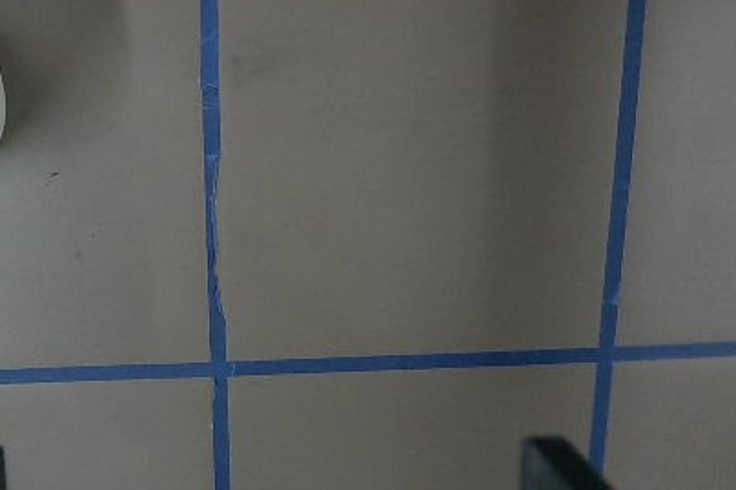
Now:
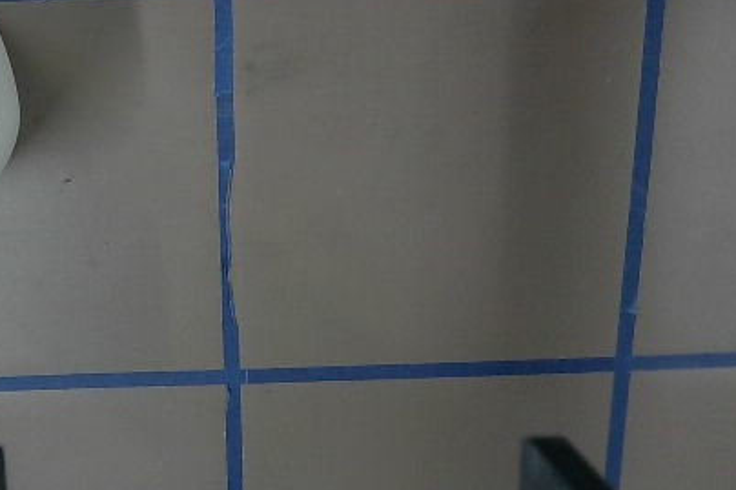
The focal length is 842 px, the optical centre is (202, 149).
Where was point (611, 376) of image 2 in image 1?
[594, 366]
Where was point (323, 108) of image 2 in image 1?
[308, 101]
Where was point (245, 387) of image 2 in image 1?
[231, 379]
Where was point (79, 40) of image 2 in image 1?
[65, 34]
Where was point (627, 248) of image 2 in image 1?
[610, 240]
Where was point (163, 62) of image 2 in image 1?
[149, 56]
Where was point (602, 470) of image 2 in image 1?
[592, 464]
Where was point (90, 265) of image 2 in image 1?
[76, 258]
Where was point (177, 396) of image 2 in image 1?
[164, 388]
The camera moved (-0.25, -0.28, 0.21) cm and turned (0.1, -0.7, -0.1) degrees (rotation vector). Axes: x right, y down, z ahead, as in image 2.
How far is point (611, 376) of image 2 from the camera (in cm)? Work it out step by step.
In image 1: (594, 366)
Lens distortion: small
With the camera's turn undone = (594, 366) rotated by (-0.1, 0.7, 0.1) degrees = (606, 370)
Disparity in y = 370 - 376 = -6 px, too small to triangulate
Depth by eye ≈ 51.8 cm
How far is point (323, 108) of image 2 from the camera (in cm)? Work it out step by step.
In image 1: (308, 101)
Lens distortion: small
With the camera's turn undone = (308, 101) rotated by (-0.1, 0.7, 0.1) degrees = (319, 103)
Disparity in y = 103 - 108 = -5 px, too small to triangulate
Depth by eye ≈ 48.1 cm
